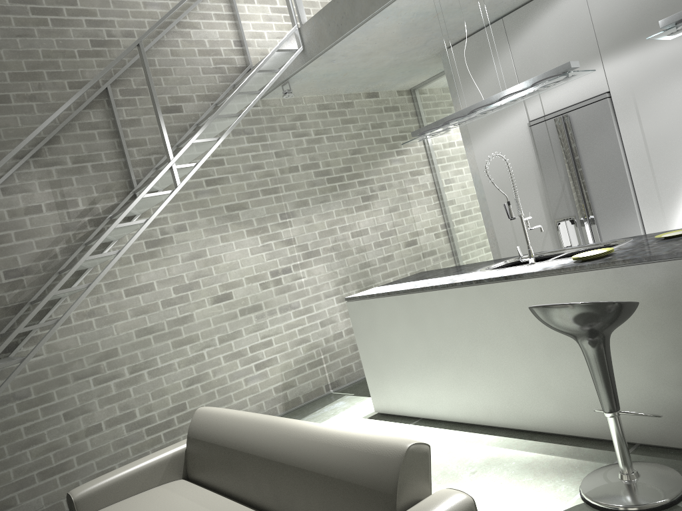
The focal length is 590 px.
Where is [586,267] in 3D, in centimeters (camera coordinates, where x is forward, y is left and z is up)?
(306, -127, -6)

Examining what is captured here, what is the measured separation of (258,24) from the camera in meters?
5.96

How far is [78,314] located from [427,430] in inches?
110

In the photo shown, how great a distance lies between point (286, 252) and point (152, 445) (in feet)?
6.92

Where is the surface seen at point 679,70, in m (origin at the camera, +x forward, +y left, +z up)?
(4.24, -2.43, 1.33)

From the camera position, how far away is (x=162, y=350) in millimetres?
4939

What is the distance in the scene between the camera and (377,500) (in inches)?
76.7

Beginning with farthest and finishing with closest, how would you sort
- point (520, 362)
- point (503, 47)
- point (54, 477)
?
1. point (503, 47)
2. point (54, 477)
3. point (520, 362)

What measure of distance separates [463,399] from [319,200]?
112 inches

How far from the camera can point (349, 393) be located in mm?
5644

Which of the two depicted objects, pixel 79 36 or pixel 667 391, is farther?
pixel 79 36

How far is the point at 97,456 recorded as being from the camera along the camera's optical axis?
453 cm

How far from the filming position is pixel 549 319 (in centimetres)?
256

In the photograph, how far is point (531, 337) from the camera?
3.42m

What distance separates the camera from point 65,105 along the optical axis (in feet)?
12.7

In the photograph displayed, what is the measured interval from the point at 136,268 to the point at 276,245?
4.45ft

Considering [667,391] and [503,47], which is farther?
[503,47]

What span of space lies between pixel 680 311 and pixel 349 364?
3.72 meters

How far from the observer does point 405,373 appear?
4365mm

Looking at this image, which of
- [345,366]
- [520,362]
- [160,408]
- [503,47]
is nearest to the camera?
[520,362]

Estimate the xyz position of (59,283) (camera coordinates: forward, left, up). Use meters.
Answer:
(3.70, 1.76, -0.18)

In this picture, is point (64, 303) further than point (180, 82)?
No

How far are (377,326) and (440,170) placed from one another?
10.2ft
